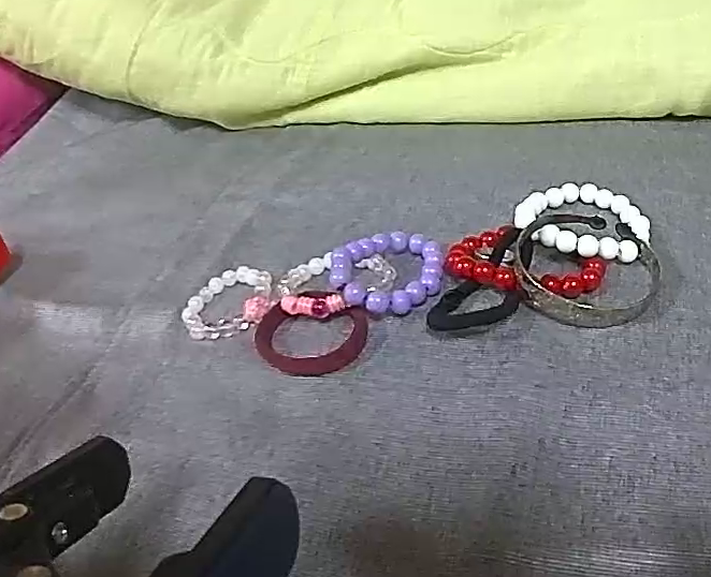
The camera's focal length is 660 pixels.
* **depth of the surface at (377, 381):** 250 millimetres
* **the surface at (450, 194) to the surface at (377, 381) dist:** 138 millimetres
* **the surface at (450, 194) z-depth:** 350 millimetres
